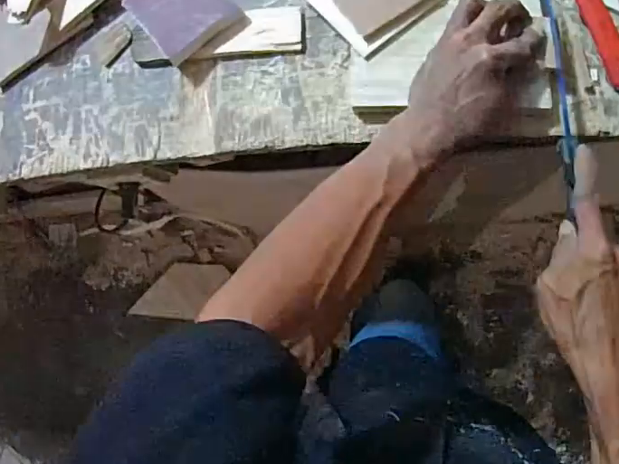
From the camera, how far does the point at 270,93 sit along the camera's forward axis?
0.497 m

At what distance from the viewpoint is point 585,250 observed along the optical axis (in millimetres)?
355

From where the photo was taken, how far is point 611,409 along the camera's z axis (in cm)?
31.9

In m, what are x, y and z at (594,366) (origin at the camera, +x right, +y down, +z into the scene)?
(0.191, 0.088, 0.330)

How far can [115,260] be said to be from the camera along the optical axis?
146.9 cm

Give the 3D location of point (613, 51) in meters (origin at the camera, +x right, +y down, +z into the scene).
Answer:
(0.275, -0.169, 0.434)

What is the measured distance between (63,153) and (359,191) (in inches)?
13.33

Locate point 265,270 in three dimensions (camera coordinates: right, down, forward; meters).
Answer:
(-0.025, 0.022, 0.314)

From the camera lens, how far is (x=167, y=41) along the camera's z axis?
49.1cm

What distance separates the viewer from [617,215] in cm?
116.9

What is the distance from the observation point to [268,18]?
499mm

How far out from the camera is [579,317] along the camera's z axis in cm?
34.0

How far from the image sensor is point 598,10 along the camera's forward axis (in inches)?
17.27
